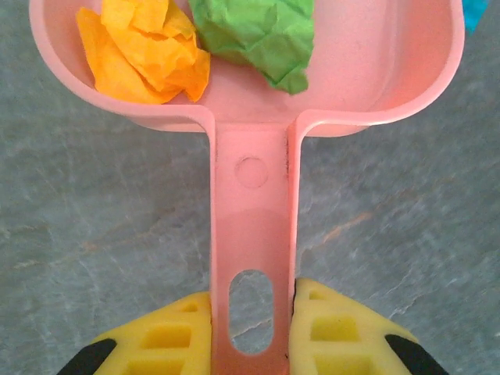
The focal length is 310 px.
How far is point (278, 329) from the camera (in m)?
0.086
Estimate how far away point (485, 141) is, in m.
0.333
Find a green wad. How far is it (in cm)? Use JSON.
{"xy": [254, 32], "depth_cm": 11.4}
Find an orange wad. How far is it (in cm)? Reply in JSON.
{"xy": [144, 47], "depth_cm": 11.8}
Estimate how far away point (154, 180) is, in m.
0.255
